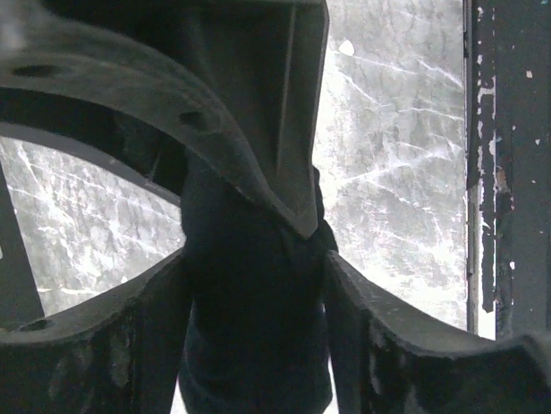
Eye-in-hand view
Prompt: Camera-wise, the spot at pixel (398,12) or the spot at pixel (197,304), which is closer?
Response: The spot at pixel (197,304)

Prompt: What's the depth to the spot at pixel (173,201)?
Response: About 13.3 cm

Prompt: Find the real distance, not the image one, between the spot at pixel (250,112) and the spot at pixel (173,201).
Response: About 4.8 cm

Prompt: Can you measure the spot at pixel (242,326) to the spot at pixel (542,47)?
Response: About 24.4 cm

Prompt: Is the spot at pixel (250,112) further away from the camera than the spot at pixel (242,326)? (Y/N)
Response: N

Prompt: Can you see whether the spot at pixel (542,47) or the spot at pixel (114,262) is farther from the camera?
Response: The spot at pixel (114,262)

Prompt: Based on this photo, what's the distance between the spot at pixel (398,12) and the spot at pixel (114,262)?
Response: About 27.8 cm

